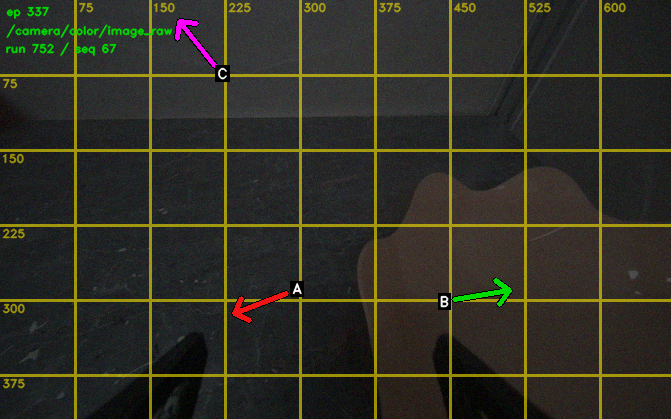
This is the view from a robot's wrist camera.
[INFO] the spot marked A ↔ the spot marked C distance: 15.9 inches
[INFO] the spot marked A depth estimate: 7.6 inches
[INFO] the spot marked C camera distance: 13.9 inches
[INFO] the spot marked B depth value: 7.3 inches
